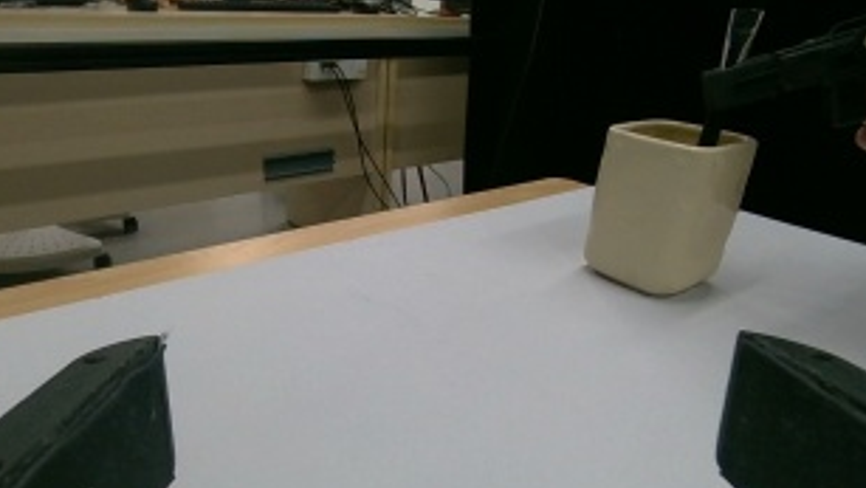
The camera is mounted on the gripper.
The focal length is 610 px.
The span of the cup @ (x=669, y=179) from edge to edge is 9.5 cm.
